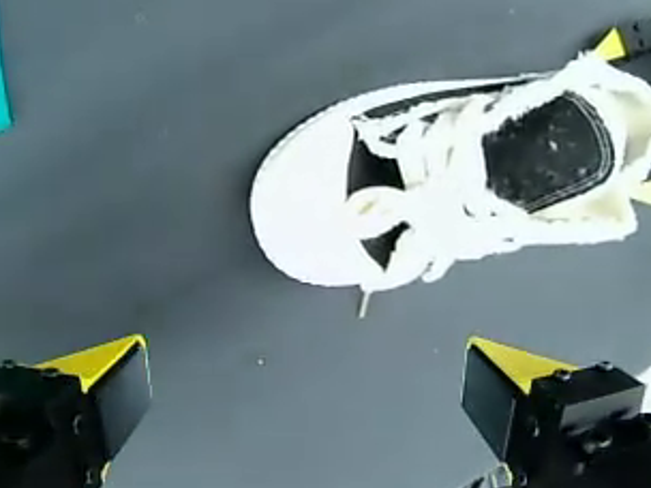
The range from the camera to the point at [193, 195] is 249 millimetres.
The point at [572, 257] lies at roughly 285 millimetres from the camera.
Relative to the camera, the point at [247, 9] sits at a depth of 235 millimetres.
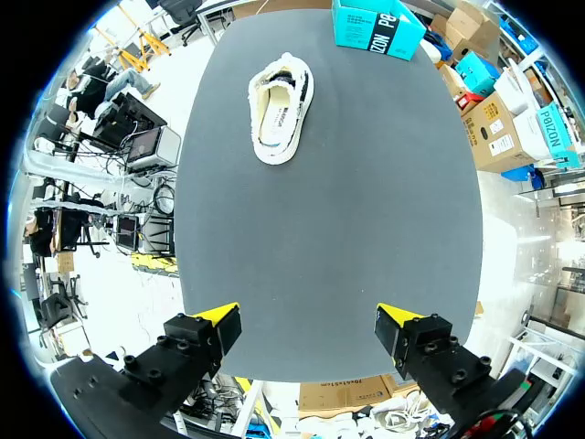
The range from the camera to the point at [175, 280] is 1121 millimetres.
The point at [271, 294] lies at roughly 323 millimetres from the camera.
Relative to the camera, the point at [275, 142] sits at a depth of 299 millimetres.
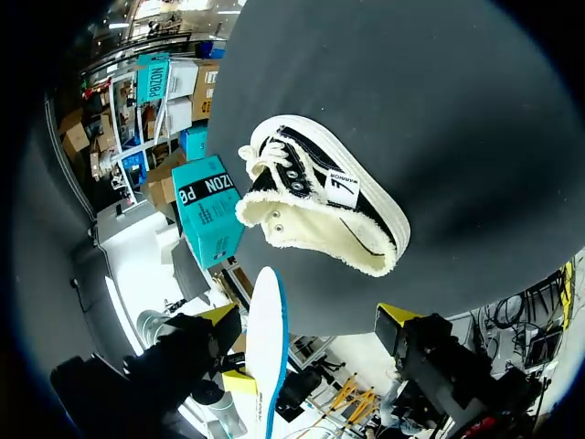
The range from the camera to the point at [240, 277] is 1373 millimetres.
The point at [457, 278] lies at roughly 163 millimetres from the camera.
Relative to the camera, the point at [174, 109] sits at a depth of 991 millimetres.
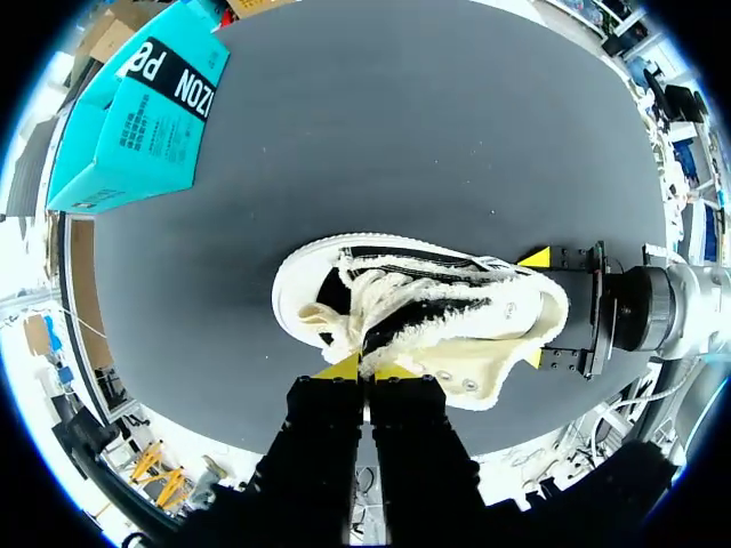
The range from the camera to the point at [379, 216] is 212 millimetres.
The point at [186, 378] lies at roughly 242 millimetres from the camera.
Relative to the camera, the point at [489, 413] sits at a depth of 224 millimetres.
